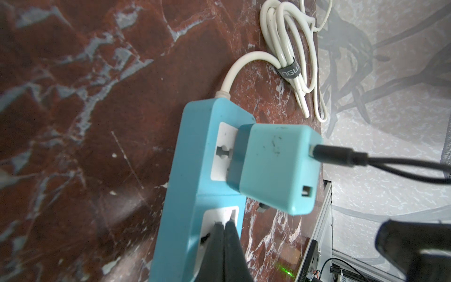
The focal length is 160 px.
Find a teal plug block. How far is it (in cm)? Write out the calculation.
Location: (274, 171)
Endpoints: (232, 159), (319, 173)
Apparent size = sqrt((319 - 232)^2 + (173 - 159)^2) = 88 px
Real size: about 4.8 cm
Depth = focal length * real size / apparent size = 160 * 4.8 / 88 = 8.7 cm
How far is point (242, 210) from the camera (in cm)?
11.6
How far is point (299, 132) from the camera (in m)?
0.079
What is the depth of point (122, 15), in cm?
8.3
